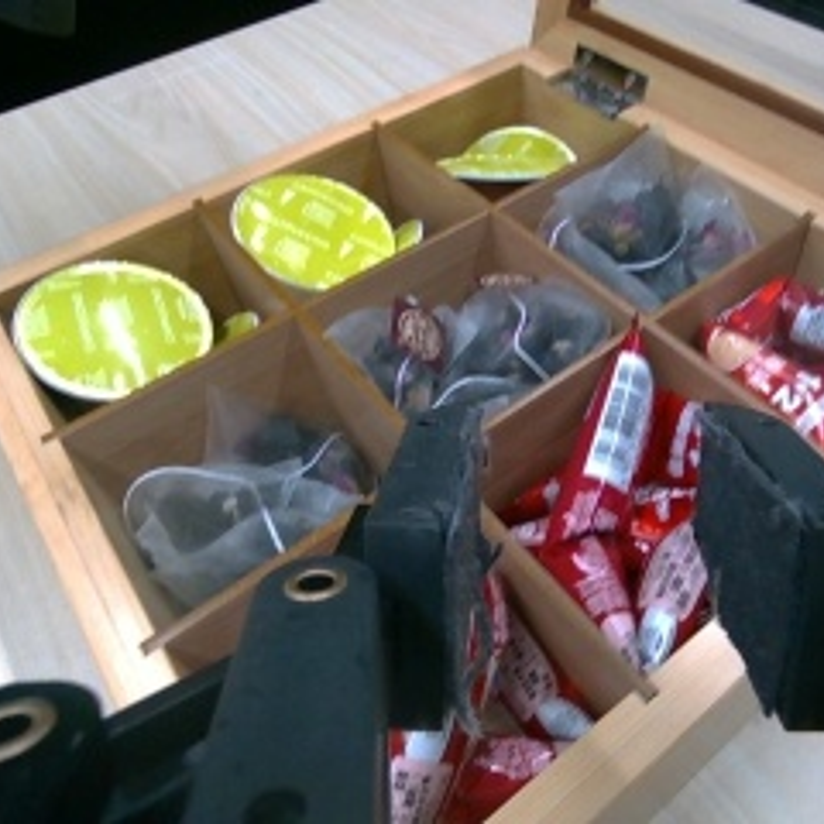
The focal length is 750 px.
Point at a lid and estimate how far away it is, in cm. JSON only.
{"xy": [115, 321], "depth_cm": 22.3}
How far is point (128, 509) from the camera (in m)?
0.183
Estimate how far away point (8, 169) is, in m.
0.405
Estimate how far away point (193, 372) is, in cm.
19.9
